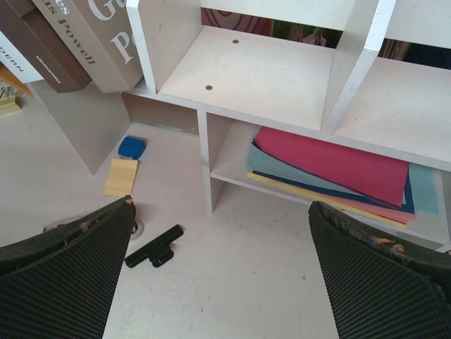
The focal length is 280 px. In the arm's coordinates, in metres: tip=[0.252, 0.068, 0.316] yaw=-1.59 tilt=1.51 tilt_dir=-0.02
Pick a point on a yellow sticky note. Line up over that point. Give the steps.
Yellow sticky note: pixel (122, 169)
Spot straight below the gripper: (223, 313)
Gap right in the image ≈ -0.198 m
Gap up in the image ≈ 0.244 m
Image right, in the arm's axes = (cos(yaw), sin(yaw)) = (cos(-1.59), sin(-1.59)) = (-0.019, -1.000)
Image up, in the arm's axes = (-sin(yaw), cos(yaw)) = (1.000, -0.019)
Move = gap right × image right + gap up × image up = -0.198 × (-0.019, -1.000) + 0.244 × (1.000, -0.019) = (0.248, 0.193) m
New position = tip + move = (0.252, 0.068) + (0.248, 0.193) = (0.500, 0.261) m
Distance to move = √(0.248² + 0.193²) = 0.314 m
Lined up before moving (within 0.02 m)? 0.314 ≥ 0.02, so no
